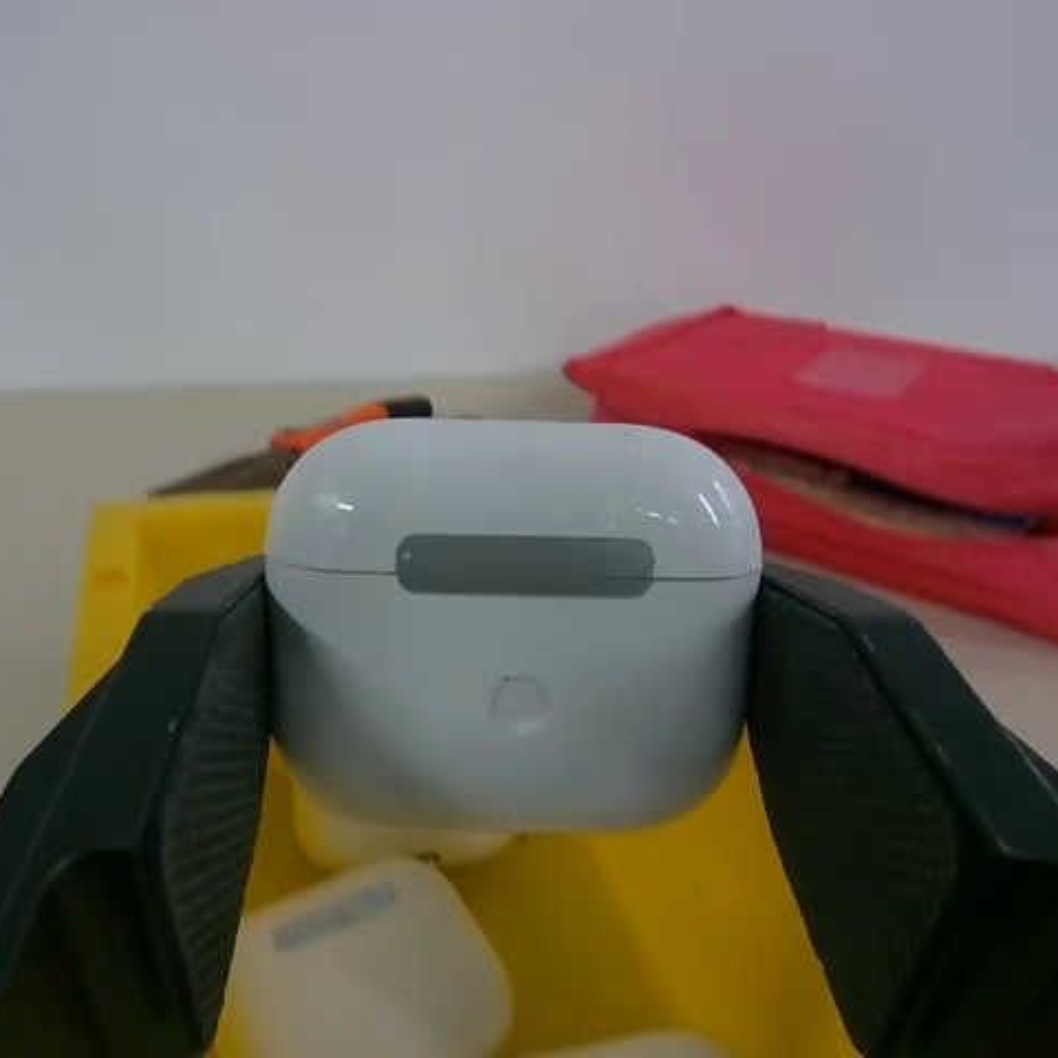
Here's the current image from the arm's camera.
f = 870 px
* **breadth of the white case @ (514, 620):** 4.9 centimeters
